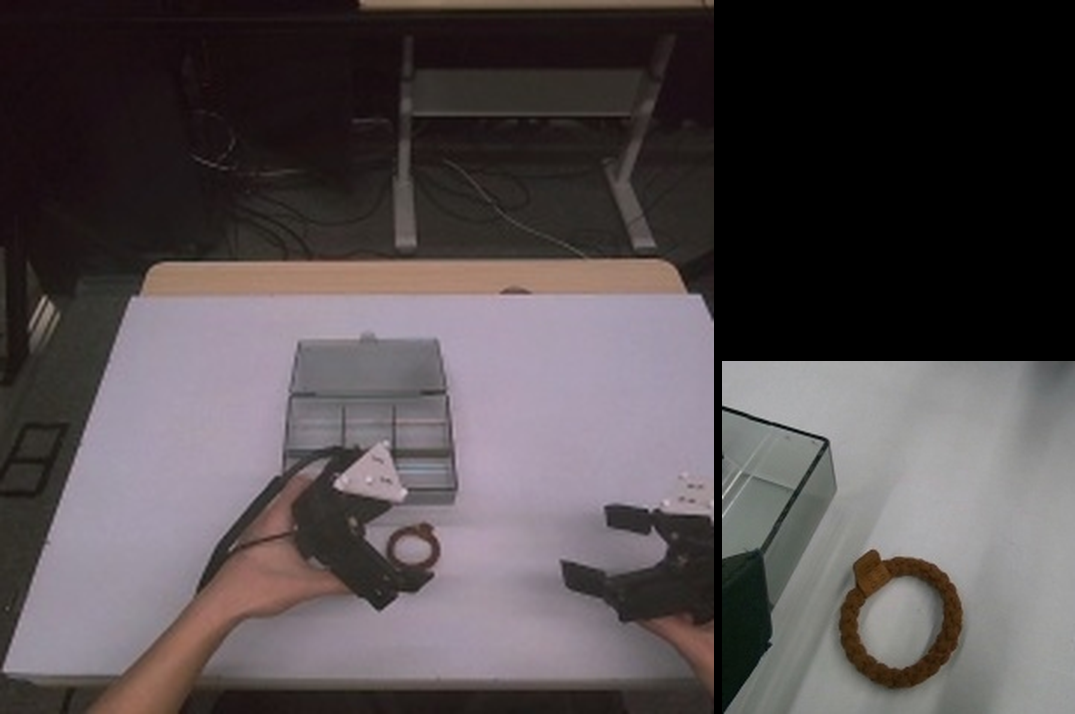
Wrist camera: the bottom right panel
Prompt: Depth reading at the white desk located at column 1039, row 461?
Response: Roughly 8.0 in.

Prompt: From this vantage point, how far off is pixel column 1002, row 699?
Response: Roughly 5.8 in.

Prompt: Say the depth of pixel column 757, row 494.
Response: Roughly 7.4 in.

Prompt: What's the z-distance of pixel column 794, row 445 from the camera?
Response: Roughly 6.2 in.

